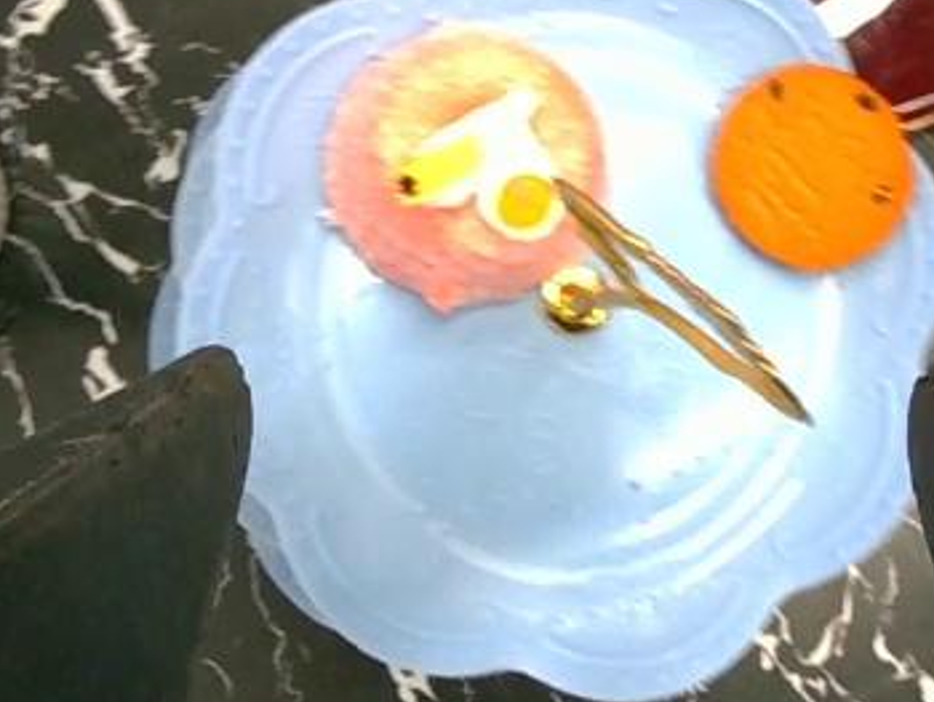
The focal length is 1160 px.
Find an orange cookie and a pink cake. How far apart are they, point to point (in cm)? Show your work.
Orange cookie: pixel (807, 156), depth ~ 24.0 cm
Pink cake: pixel (436, 249), depth ~ 21.2 cm
Difference in the image plane ~ 7.6 cm
Depth difference = 24.0 - 21.2 = 2.8 cm
Distance = sqrt(difference in the image plane**2 + depth difference**2) = sqrt(7.6**2 + 2.8**2) = 8.1 cm
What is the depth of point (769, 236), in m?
0.242
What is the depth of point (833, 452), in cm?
24.1
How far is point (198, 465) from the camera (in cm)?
12.9
